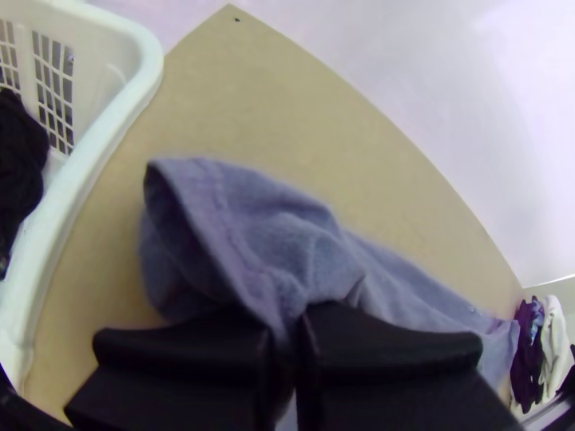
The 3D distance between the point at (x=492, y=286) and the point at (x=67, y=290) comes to 63.4 cm.
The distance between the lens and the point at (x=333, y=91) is 27.4 cm.
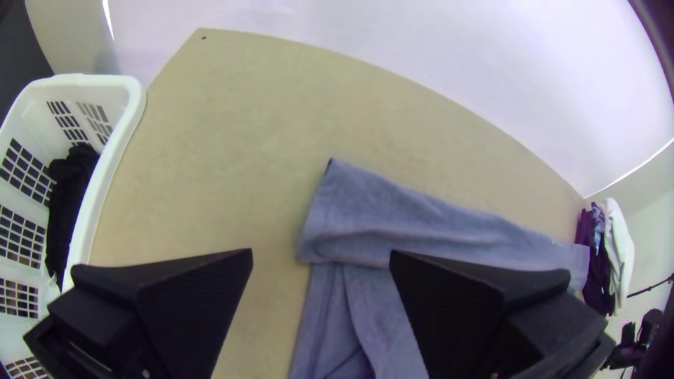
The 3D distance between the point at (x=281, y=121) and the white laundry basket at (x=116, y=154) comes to 17.0 cm.
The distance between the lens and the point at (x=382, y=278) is 19.7 cm.
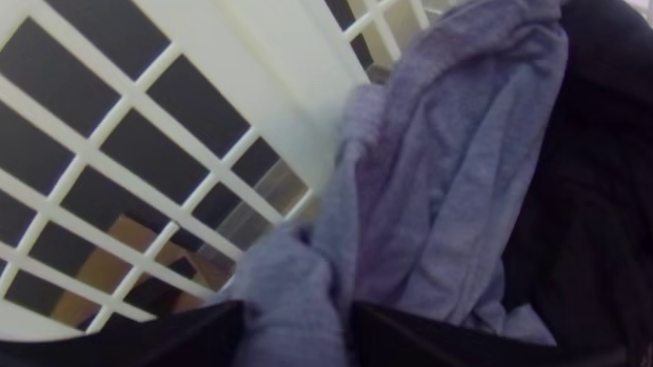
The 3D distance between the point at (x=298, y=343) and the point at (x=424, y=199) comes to 6.4 cm.
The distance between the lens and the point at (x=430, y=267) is 11.2 cm.
